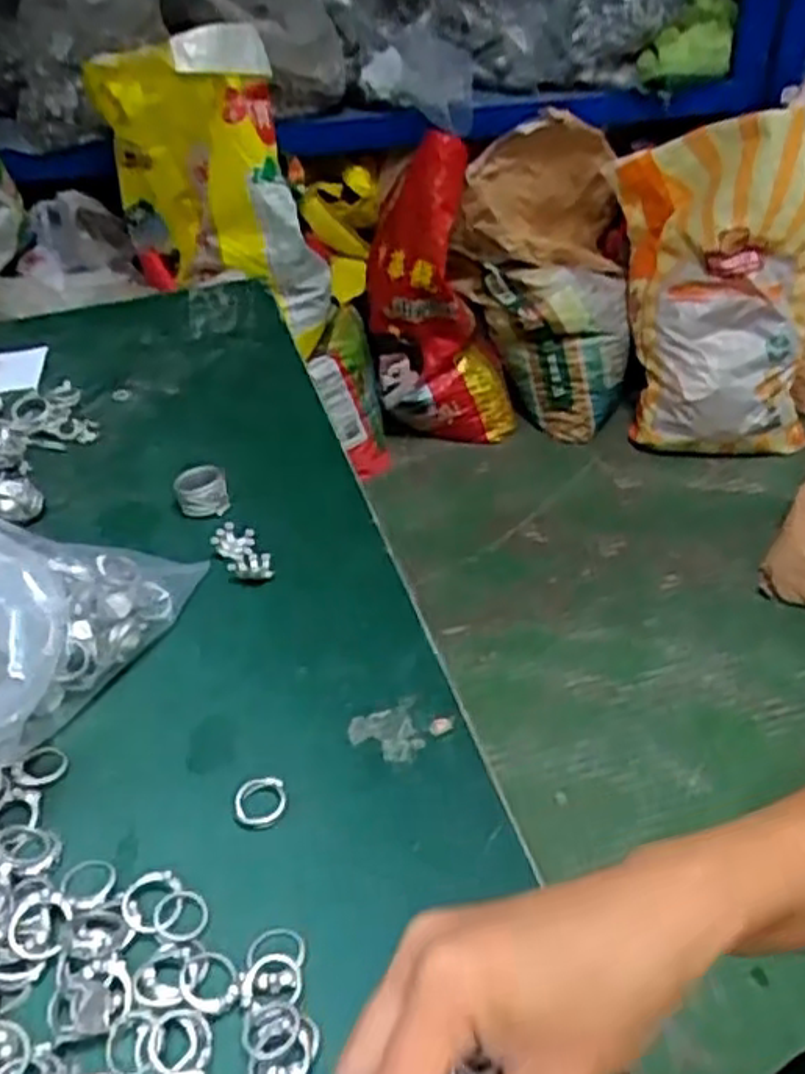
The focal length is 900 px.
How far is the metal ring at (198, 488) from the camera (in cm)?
51.9
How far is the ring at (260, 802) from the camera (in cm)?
37.9
